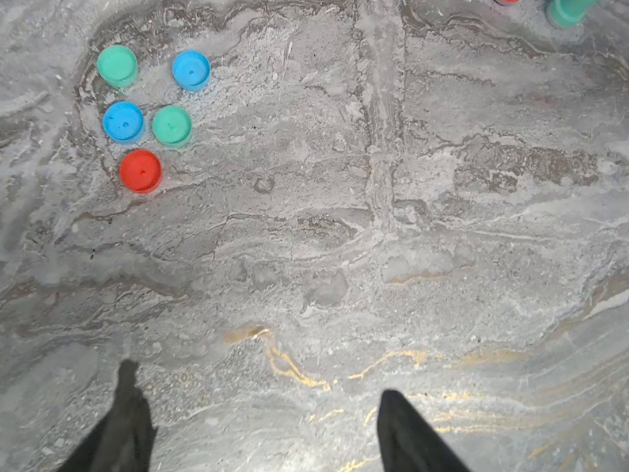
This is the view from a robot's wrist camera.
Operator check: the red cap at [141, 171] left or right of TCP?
Left.
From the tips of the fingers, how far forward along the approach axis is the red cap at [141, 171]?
6.6 inches.
